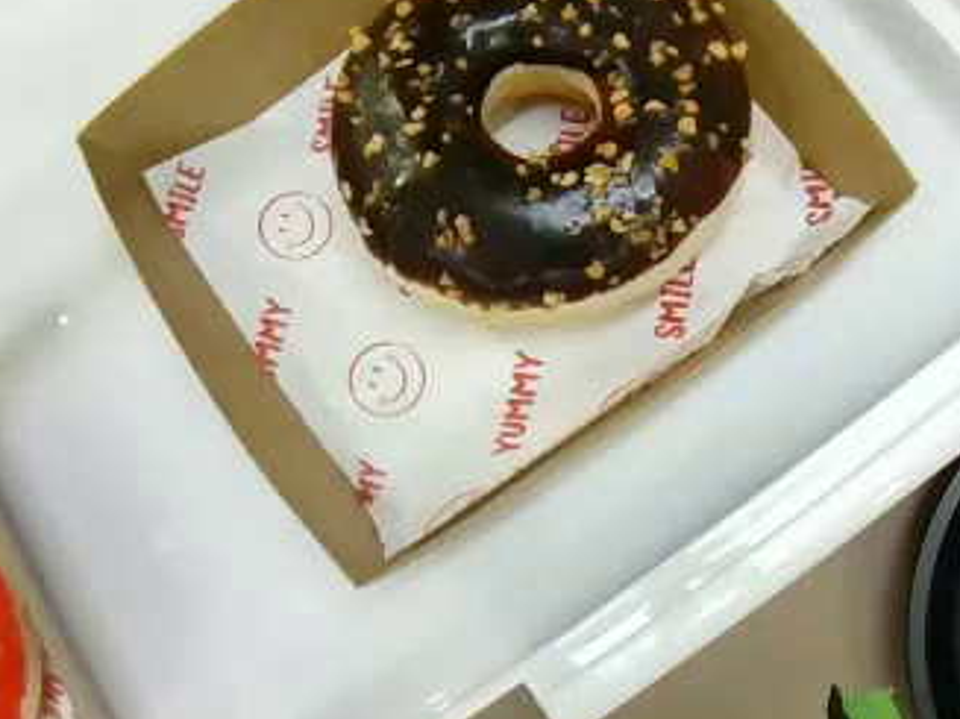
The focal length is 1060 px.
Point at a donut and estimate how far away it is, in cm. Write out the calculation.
Pixel: (600, 22)
Edges: (332, 148), (749, 104)
Apparent size = sqrt((749 - 332)**2 + (148 - 104)**2) = 419 px
Real size ~ 9.0 cm
Depth = focal length * real size / apparent size = 1060 * 9.0 / 419 = 22.8 cm
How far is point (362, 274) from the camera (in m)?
0.245
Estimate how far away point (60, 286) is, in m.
0.261
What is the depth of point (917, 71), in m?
0.226
